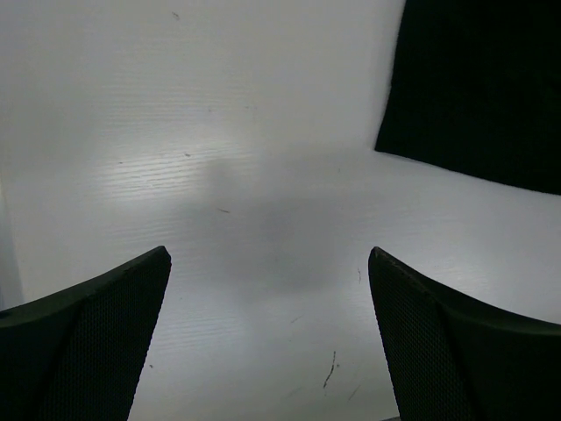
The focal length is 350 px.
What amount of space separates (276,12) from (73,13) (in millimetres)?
165

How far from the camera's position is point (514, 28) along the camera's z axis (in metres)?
0.34

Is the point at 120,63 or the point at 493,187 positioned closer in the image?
the point at 120,63

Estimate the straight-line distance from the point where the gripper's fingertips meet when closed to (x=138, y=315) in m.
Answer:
0.06

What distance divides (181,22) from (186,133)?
9.2 cm

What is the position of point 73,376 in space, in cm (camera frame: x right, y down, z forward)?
(-4.9, 3.9, 8.0)

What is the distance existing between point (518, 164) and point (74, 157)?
0.42 meters

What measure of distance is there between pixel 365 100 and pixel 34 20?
0.926ft

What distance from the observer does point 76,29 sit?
0.27 metres

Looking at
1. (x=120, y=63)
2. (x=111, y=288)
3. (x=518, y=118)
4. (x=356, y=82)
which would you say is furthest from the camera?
(x=518, y=118)

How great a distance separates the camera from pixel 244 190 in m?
0.31

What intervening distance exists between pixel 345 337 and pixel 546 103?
319mm

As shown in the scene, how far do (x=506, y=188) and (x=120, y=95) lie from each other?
38.8 centimetres

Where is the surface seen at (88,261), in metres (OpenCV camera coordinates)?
(-0.165, 0.041, 0.293)

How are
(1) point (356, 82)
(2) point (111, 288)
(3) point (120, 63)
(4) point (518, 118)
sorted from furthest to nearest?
(4) point (518, 118)
(1) point (356, 82)
(3) point (120, 63)
(2) point (111, 288)

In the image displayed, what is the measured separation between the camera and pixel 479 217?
14.18 inches

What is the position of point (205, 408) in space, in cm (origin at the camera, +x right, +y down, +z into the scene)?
(-7.2, 18.6, 32.6)

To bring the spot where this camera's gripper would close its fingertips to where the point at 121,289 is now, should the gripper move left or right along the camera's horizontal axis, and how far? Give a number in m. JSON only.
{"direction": "left", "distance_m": 0.042}

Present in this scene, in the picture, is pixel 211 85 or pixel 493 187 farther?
pixel 493 187

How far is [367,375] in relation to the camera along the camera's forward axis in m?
0.36

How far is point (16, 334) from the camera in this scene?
0.06 m

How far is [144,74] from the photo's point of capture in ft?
0.94

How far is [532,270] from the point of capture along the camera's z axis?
1.250 ft

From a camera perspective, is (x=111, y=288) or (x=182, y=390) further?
(x=182, y=390)

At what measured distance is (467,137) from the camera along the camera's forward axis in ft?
1.12

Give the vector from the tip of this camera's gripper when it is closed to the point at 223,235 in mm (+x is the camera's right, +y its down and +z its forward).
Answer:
(-46, 3, 163)

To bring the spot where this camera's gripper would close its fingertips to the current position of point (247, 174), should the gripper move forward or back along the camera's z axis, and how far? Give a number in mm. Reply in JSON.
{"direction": "forward", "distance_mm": 161}
